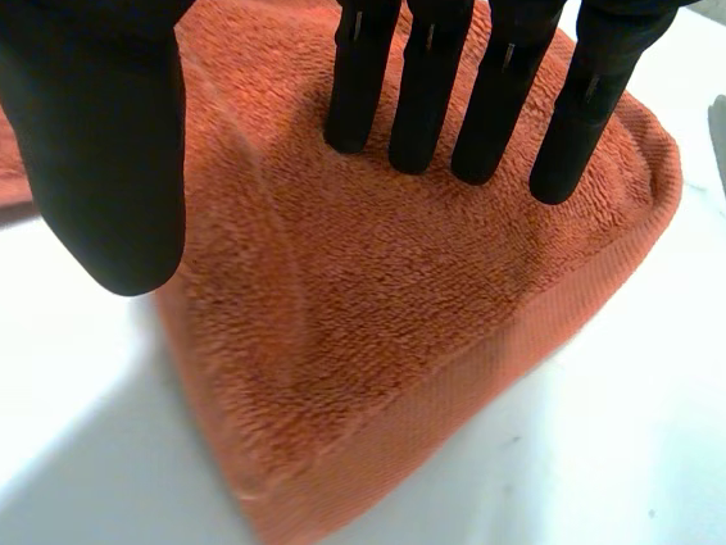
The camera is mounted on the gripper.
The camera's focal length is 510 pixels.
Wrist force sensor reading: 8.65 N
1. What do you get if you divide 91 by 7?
Dividing 91 by 7 gives 13.
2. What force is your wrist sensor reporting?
My wrist sensor is reporting 8.65 N.
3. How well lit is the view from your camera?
Brightly lit, with the surface nearly washed out.
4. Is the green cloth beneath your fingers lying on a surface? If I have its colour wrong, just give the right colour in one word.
Orange
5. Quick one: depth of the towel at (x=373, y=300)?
5.6 inches
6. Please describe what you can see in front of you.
A rusty orange terry towel with a hemmed edge lies on a smooth white surface. My black fingers reach over it from the top of the view, with a thicker one on the left and four thinner ones to its right. Part of a grey object shows at the right edge.
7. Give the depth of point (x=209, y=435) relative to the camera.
4.4 inches
